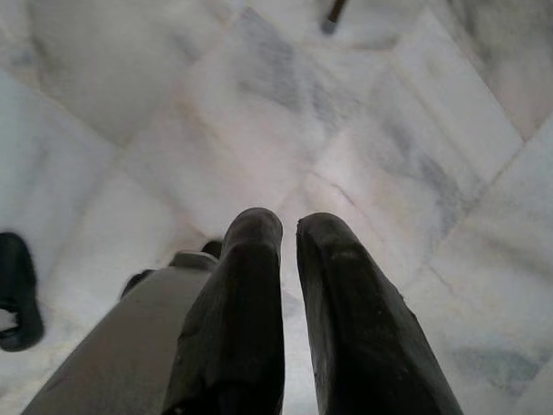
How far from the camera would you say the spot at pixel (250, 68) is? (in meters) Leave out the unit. 0.649
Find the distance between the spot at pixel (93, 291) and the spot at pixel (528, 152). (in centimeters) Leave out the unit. 86.7
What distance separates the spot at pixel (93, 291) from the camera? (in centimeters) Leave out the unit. 63.1
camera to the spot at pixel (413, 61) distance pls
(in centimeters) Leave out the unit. 68.5
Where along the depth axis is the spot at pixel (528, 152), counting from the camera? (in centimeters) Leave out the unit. 72.3
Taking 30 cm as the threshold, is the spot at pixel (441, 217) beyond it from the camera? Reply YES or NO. YES.
